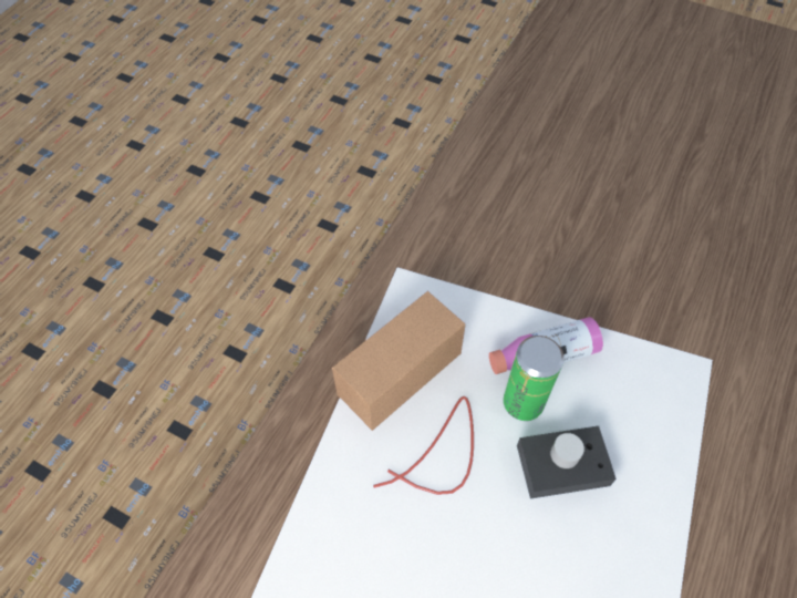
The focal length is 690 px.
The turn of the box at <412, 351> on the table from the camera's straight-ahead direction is 48°.
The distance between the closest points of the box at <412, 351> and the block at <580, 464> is 13.6 cm.
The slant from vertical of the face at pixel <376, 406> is 1°.
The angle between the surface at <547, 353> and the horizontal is 0°.
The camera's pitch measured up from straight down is 32°.
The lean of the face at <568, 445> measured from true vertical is 90°.
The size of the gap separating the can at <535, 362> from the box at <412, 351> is 7.7 cm.
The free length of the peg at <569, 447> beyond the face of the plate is 2.6 cm.
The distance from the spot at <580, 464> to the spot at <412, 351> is 23.8 cm.
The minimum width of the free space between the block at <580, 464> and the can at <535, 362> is 2.8 cm.
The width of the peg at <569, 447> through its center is 3.3 cm.
